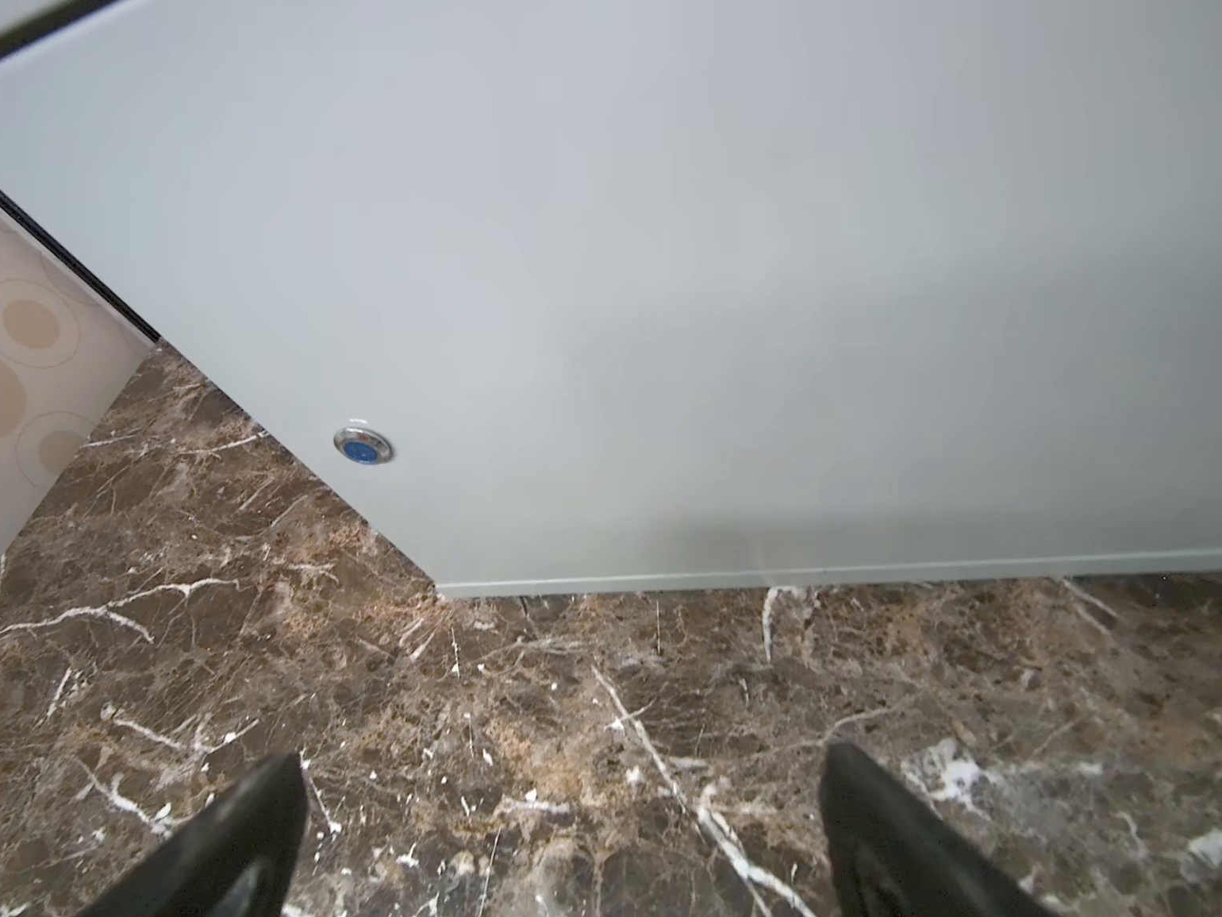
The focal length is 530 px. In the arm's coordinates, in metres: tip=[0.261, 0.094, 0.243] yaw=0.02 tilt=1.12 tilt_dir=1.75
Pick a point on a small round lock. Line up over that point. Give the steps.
Small round lock: pixel (363, 445)
Where the gripper would land: (696, 846)
Gap right in the picture ≈ -0.112 m
Gap up in the picture ≈ 0.141 m
Picture right, in the arm's axes = (cos(yaw), sin(yaw)) = (cos(0.02), sin(0.02)) = (1.000, 0.020)
Picture up, in the arm's axes = (-sin(yaw), cos(yaw)) = (-0.020, 1.000)
Move = gap right * picture right + gap up * picture up = -0.112 * (1.000, 0.020) + 0.141 * (-0.020, 1.000) = (-0.115, 0.139) m
New position = tip + move = (0.261, 0.094) + (-0.115, 0.139) = (0.146, 0.233) m
Distance to move = sqrt((-0.115)^2 + 0.139^2) = 0.180 m
Lined up before moving (within 0.02 m)? 0.180 >= 0.02, so no
